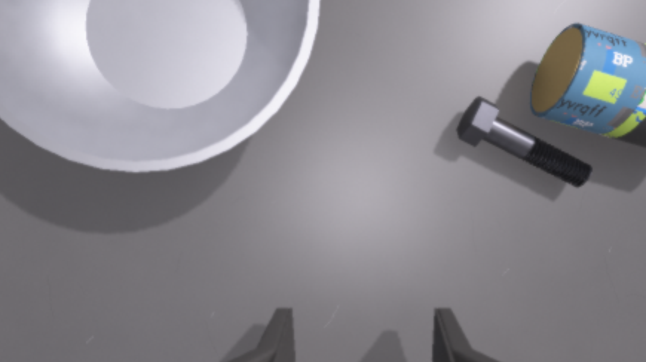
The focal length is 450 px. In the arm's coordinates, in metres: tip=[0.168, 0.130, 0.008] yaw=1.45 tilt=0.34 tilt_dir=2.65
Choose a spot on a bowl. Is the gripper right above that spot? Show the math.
Bowl: pixel (138, 40)
Spot straight below the gripper: (358, 322)
Gap right in the image ≈ -0.078 m
Gap up in the image ≈ 0.104 m
Image right, in the arm's axes = (cos(yaw), sin(yaw)) = (cos(1.45), sin(1.45)) = (0.121, 0.993)
Image up, in the arm's axes = (-sin(yaw), cos(yaw)) = (-0.993, 0.121)
Move = gap right * image right + gap up * image up = -0.078 * (0.121, 0.993) + 0.104 * (-0.993, 0.121) = (-0.113, -0.065) m
New position = tip + move = (0.168, 0.130) + (-0.113, -0.065) = (0.055, 0.065) m
Distance to move = sqrt((-0.113)^2 + (-0.065)^2) = 0.130 m
Lined up (within 0.02 m)? 0.130 >= 0.02, so no
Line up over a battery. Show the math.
Battery: pixel (631, 92)
Spot straight below the gripper: (358, 322)
Gap right in the image ≈ 0.088 m
Gap up in the image ≈ 0.081 m
Image right, in the arm's axes = (cos(yaw), sin(yaw)) = (cos(1.45), sin(1.45)) = (0.121, 0.993)
Image up, in the arm's axes = (-sin(yaw), cos(yaw)) = (-0.993, 0.121)
Move = gap right * image right + gap up * image up = 0.088 * (0.121, 0.993) + 0.081 * (-0.993, 0.121) = (-0.070, 0.097) m
New position = tip + move = (0.168, 0.130) + (-0.070, 0.097) = (0.098, 0.227) m
Distance to move = sqrt((-0.070)^2 + 0.097^2) = 0.120 m
Lined up before the move (within 0.02 m)? 0.120 >= 0.02, so no
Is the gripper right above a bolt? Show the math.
Bolt: pixel (518, 142)
Spot straight below the gripper: (358, 322)
Gap right in the image ≈ 0.058 m
Gap up in the image ≈ 0.068 m
Image right, in the arm's axes = (cos(yaw), sin(yaw)) = (cos(1.45), sin(1.45)) = (0.121, 0.993)
Image up, in the arm's axes = (-sin(yaw), cos(yaw)) = (-0.993, 0.121)
Move = gap right * image right + gap up * image up = 0.058 * (0.121, 0.993) + 0.068 * (-0.993, 0.121) = (-0.061, 0.066) m
New position = tip + move = (0.168, 0.130) + (-0.061, 0.066) = (0.107, 0.196) m
Distance to move = sqrt((-0.061)^2 + 0.066^2) = 0.090 m
Lined up (within 0.02 m)? 0.090 >= 0.02, so no
